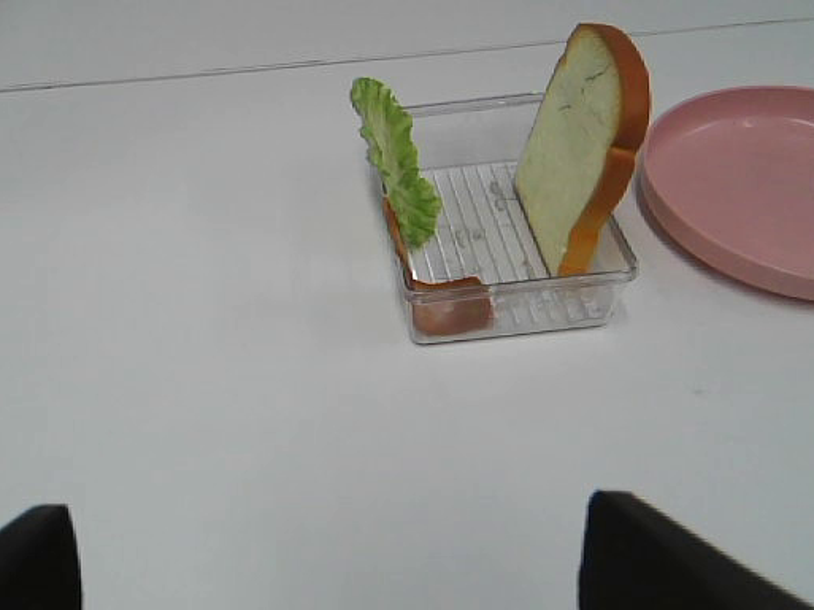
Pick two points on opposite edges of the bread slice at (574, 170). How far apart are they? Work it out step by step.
True size ≈ 13.6 cm
Endpoints: (543, 254), (625, 35)
Size in the image = √((625 - 543)² + (254 - 35)²) = 234 px
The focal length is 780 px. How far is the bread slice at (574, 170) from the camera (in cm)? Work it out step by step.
Distance = focal length × true size / size in the image = 780 × 13.6 / 234 = 45.3 cm
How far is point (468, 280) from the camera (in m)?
0.506
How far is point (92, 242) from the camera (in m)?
0.554
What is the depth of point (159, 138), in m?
0.635
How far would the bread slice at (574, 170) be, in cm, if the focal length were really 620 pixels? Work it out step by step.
Distance = focal length × true size / size in the image = 620 × 13.6 / 234 = 36.0 cm
